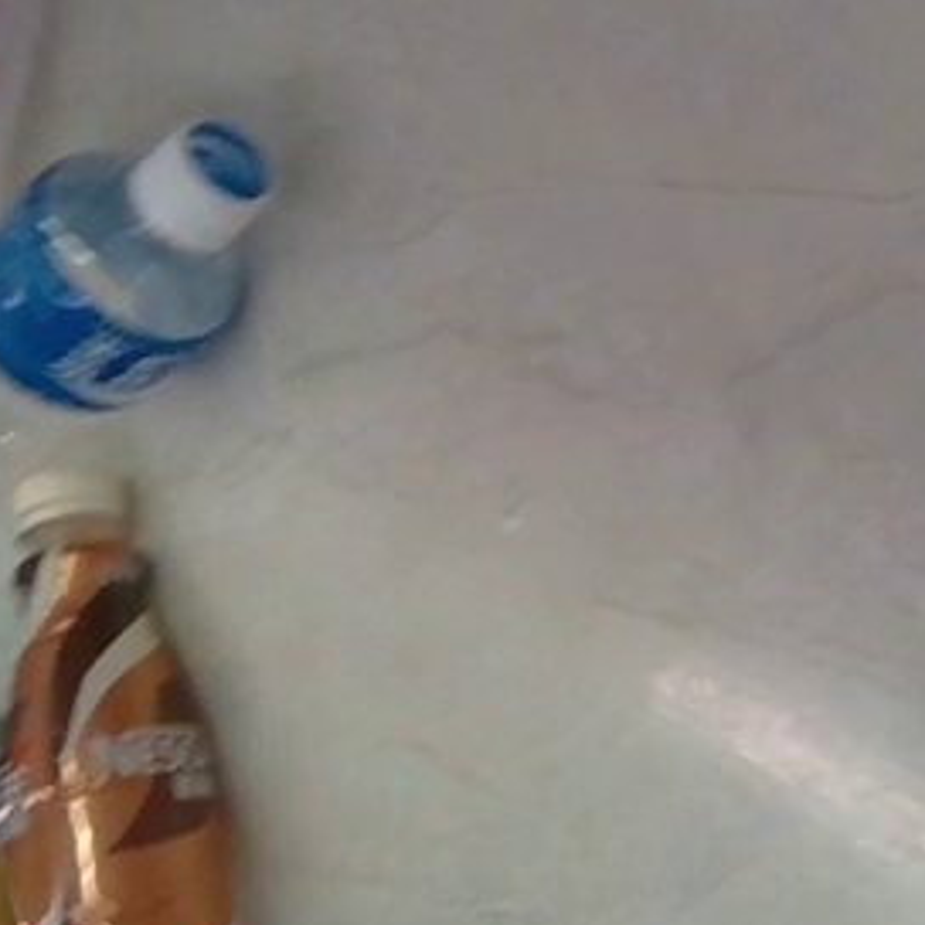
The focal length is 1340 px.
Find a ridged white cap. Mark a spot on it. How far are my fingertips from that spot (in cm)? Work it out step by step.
Where the fingertips would meet: at (671, 885), depth ≈ 9.3 cm
Ridged white cap: at (202, 188), depth ≈ 34.1 cm
Ahead = object depth - fingertip depth = 34.1 - 9.3 = 24.8 cm
Right of the fingertips ≈ -11.6 cm
Down from the fingertips ≈ -8.4 cm
Distance = √(ahead² + right² + down²) = √(24.8² + (-11.6)² + (-8.4)²) = 28.6 cm
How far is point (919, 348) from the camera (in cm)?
27.2
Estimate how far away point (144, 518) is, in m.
0.426
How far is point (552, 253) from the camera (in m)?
0.328
